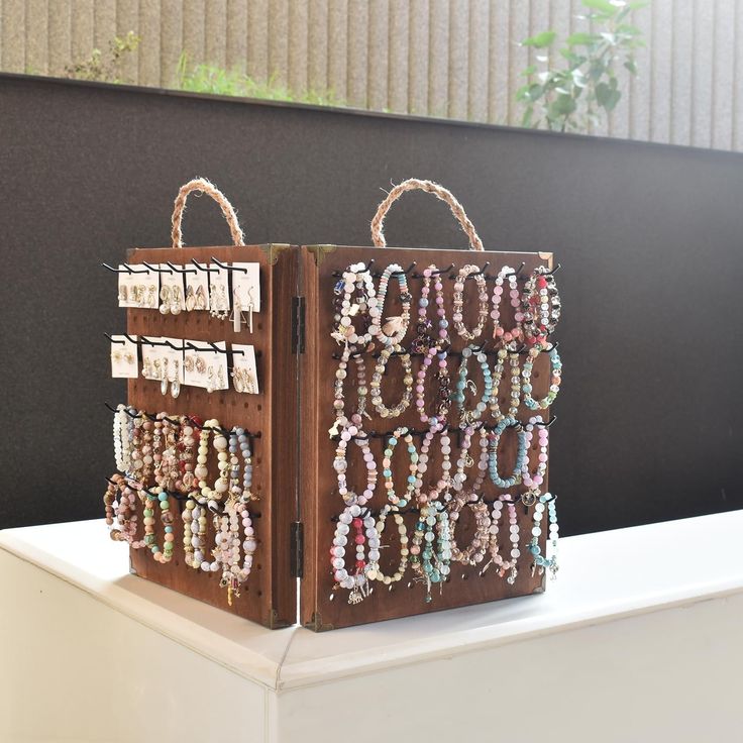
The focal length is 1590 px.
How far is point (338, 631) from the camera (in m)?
1.329
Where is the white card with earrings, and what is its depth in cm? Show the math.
Location: (245, 294)
Edges: (238, 331), (247, 263)
Size in pixels = sqrt((247 - 238)^2 + (331 - 263)^2) = 69 px
True size ≈ 5.8 cm
Depth = focal length * true size / size in pixels = 1590 * 5.8 / 69 = 133.7 cm
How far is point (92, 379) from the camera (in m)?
2.027
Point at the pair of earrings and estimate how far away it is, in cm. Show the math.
Location: (241, 311)
Edges: (238, 332), (250, 287)
Size in pixels = sqrt((250 - 238)^2 + (332 - 287)^2) = 47 px
True size ≈ 4.0 cm
Depth = focal length * true size / size in pixels = 1590 * 4.0 / 47 = 135.3 cm
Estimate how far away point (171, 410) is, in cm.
145.4
